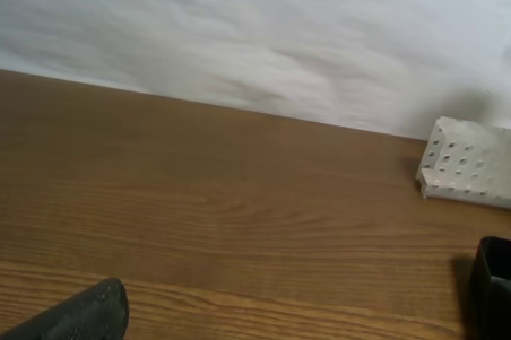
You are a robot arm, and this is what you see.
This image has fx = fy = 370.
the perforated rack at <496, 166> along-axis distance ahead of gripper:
0.357 metres.
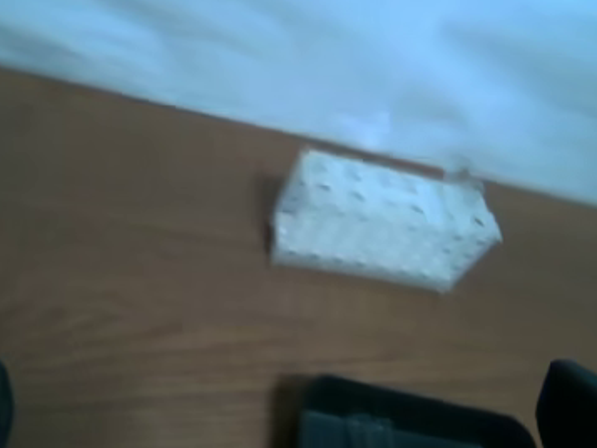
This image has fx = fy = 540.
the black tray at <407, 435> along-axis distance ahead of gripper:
0.218 metres.
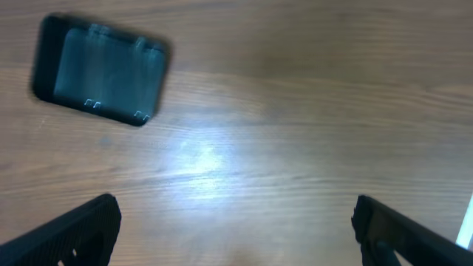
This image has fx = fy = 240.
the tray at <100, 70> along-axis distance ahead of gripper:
0.318 metres.
